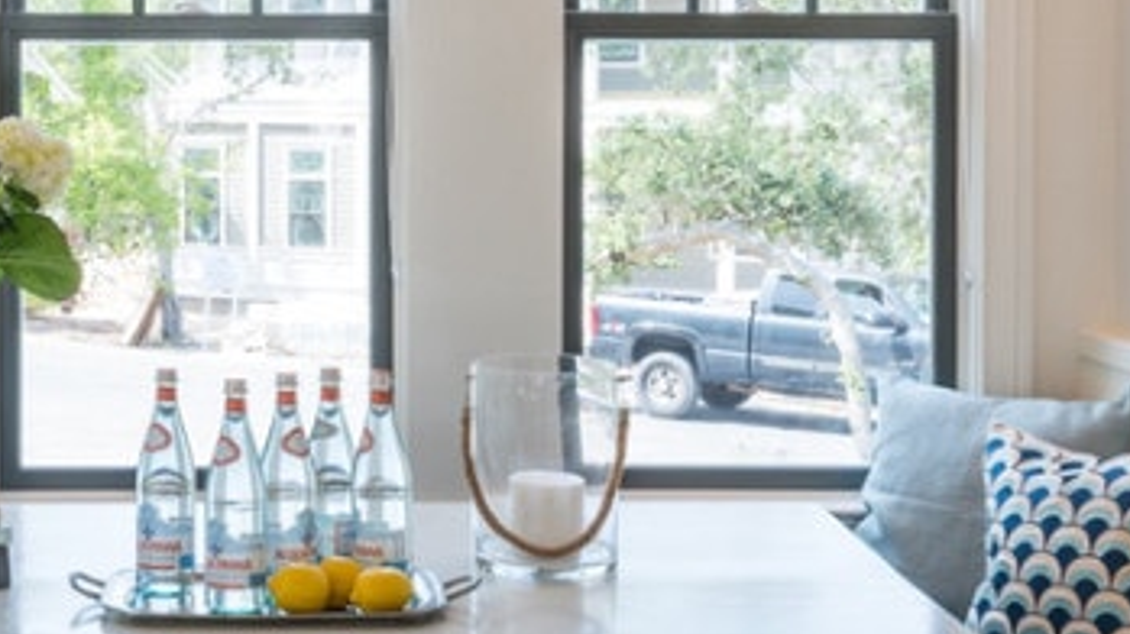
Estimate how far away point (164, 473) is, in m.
2.603
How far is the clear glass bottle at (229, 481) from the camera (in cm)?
263.3
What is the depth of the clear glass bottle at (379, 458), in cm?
262.9
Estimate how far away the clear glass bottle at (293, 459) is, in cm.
263.7
